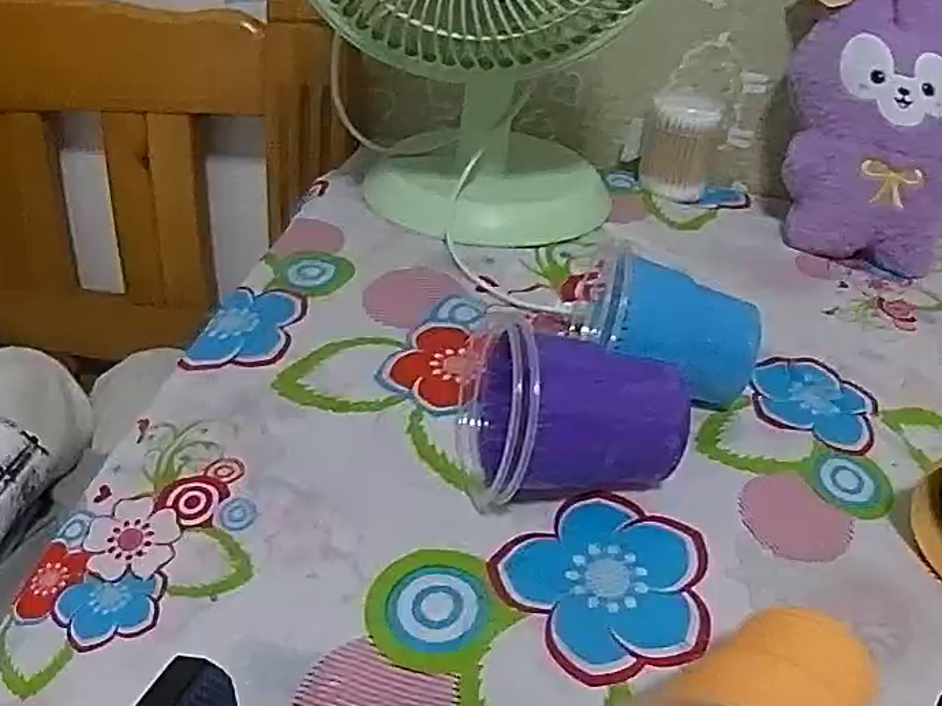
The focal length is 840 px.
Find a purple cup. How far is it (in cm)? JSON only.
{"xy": [559, 411], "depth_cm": 30.8}
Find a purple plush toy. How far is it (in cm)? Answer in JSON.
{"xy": [878, 78], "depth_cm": 52.2}
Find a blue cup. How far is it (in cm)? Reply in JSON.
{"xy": [650, 313], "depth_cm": 36.7}
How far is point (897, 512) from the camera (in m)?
0.37
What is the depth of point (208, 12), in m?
0.55
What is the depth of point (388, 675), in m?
0.27
